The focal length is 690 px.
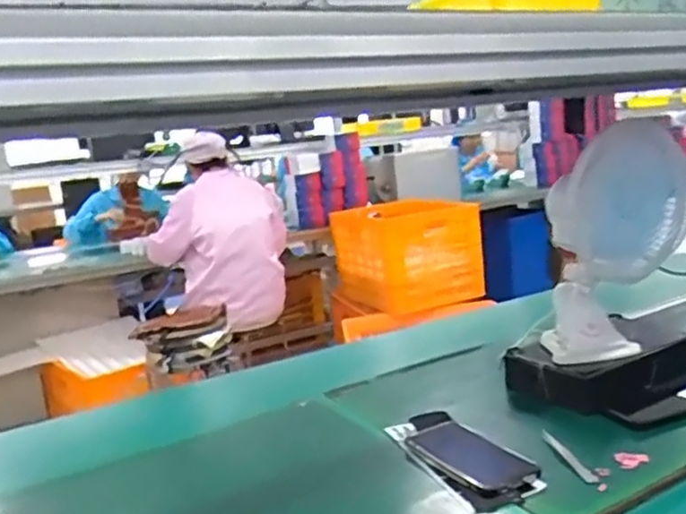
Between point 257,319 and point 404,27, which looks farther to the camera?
point 257,319

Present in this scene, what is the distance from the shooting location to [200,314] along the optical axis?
245.4 centimetres

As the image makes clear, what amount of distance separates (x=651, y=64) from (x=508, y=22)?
19.3 centimetres

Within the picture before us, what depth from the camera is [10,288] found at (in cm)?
259.2

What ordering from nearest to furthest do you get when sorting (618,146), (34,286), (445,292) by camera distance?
(618,146)
(34,286)
(445,292)

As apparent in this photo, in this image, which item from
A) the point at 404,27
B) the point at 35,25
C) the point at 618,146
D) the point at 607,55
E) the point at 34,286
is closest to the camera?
the point at 35,25

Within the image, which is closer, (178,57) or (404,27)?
(178,57)

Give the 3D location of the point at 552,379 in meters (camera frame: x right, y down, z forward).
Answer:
(0.282, 0.165, 0.920)

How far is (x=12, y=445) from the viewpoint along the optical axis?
4.251ft

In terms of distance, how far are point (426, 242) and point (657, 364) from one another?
194.2 cm

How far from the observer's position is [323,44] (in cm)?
52.6

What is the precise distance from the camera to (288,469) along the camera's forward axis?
95.3 cm

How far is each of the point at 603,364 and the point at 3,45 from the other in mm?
776

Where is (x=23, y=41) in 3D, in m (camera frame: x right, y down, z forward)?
(-0.199, -0.135, 0.446)

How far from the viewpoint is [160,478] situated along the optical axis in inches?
36.28

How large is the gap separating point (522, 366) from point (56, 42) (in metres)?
0.735

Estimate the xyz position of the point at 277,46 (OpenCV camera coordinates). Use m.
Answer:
(-0.048, -0.154, 0.511)

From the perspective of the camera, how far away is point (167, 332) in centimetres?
238.5

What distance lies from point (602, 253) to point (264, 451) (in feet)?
1.765

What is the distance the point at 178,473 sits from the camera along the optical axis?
0.929 metres

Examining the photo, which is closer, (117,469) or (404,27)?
(404,27)

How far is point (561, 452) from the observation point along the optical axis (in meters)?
0.789

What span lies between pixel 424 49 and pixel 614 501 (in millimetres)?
483
